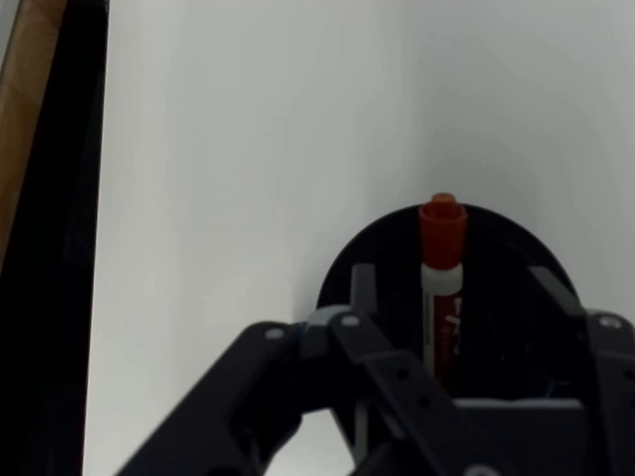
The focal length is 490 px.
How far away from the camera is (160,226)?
0.314 meters

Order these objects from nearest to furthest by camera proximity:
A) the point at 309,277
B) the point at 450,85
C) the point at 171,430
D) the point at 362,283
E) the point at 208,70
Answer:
the point at 171,430, the point at 362,283, the point at 309,277, the point at 450,85, the point at 208,70

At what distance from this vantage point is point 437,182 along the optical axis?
29.9cm

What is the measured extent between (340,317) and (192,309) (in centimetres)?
18.8

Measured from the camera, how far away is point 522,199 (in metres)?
0.289

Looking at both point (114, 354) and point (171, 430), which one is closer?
point (171, 430)

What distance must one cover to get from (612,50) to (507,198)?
0.431 ft

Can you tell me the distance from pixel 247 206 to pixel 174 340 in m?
0.091

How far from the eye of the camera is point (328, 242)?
0.296 meters

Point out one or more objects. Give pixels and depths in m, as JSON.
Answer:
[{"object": "white collar", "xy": [441, 280], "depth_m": 0.175}]

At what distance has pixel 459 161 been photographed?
0.301 meters

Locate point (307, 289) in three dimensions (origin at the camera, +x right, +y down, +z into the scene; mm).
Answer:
(-6, 30, 289)

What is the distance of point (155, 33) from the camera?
360 mm

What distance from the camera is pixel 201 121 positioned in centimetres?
33.3

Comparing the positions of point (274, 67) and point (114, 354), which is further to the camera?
point (274, 67)

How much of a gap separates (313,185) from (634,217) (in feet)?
0.641

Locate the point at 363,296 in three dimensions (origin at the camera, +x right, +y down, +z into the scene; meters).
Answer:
(0.013, 0.017, 0.138)

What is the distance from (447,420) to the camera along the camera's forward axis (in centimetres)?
8.0
